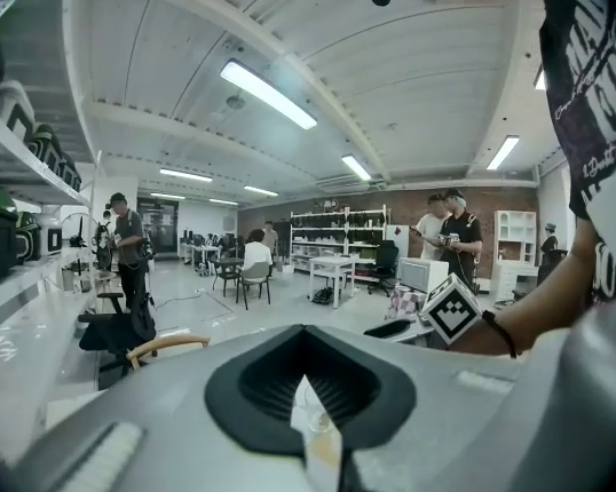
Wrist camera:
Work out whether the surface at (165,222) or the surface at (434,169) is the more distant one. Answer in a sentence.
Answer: The surface at (165,222) is further away.
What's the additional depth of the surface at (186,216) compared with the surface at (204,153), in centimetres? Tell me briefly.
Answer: by 164cm
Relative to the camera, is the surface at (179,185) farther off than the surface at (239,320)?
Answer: Yep.
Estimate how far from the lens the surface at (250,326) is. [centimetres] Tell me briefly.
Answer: Close to 204cm.
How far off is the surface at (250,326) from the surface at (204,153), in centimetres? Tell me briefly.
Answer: Straight line: 345cm.
